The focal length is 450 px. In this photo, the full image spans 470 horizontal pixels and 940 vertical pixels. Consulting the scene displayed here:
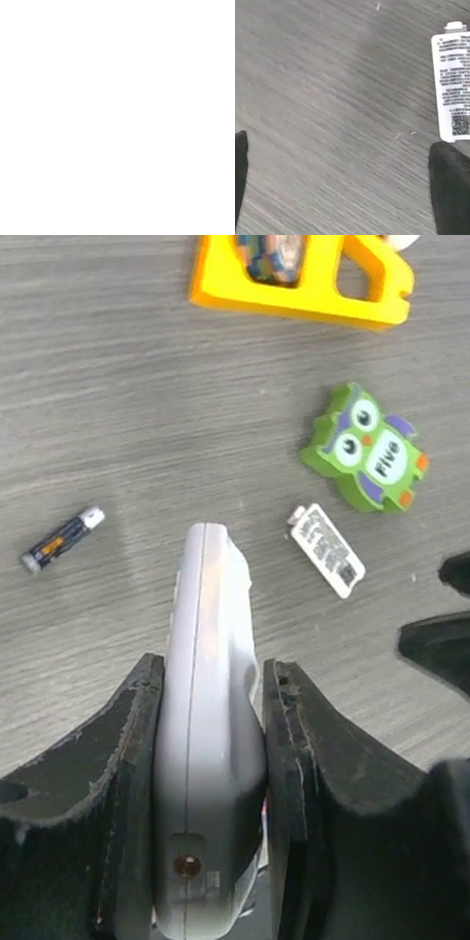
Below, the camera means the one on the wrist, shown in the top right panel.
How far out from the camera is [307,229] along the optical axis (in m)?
0.273

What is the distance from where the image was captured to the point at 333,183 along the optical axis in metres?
0.262

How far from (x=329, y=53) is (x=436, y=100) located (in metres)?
0.065

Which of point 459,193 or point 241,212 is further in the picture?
point 241,212

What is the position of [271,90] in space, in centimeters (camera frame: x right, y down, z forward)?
(-4.8, -1.6, 26.3)

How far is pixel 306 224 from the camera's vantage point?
0.273 m

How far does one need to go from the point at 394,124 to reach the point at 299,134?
5.8 centimetres

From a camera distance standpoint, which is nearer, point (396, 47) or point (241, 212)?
point (396, 47)

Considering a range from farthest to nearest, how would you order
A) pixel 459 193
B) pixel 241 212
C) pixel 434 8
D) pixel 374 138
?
pixel 241 212
pixel 374 138
pixel 434 8
pixel 459 193

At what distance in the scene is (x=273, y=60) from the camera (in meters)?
0.259

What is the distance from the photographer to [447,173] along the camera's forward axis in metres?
0.122

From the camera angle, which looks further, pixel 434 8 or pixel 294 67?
pixel 294 67

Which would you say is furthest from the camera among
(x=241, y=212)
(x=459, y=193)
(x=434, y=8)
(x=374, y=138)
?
(x=241, y=212)

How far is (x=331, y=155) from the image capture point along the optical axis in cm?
25.8

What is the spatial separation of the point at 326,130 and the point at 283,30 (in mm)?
63

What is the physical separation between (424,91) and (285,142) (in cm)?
8.9

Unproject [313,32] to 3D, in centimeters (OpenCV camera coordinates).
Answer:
(-2.2, -4.8, 24.8)

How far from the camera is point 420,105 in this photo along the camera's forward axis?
236mm

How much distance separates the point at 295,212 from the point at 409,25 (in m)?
0.132

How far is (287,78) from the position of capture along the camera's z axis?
258 millimetres

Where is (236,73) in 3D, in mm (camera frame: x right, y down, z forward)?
(-71, -27, 268)

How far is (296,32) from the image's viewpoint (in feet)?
0.823
